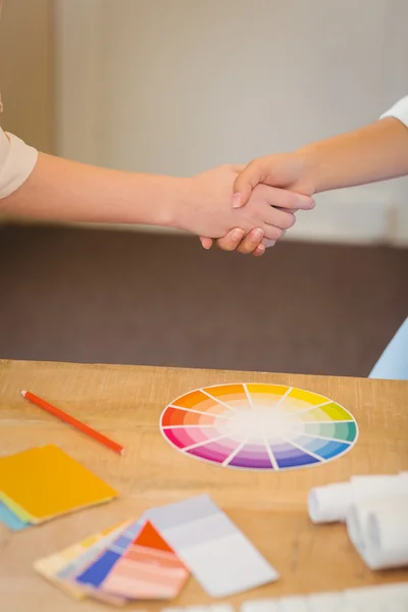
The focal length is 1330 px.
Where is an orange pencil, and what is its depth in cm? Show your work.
Location: (72, 421)
Edge pixels: (21, 391), (122, 451)
Span in the image = √((122 − 21)² + (451 − 391)²) = 117 px
Real span ≈ 15.5 cm
Depth = focal length × real span / span in the image = 1330 × 15.5 / 117 = 176.2 cm
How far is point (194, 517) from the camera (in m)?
1.55
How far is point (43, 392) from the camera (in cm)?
187.7
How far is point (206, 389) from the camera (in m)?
1.90
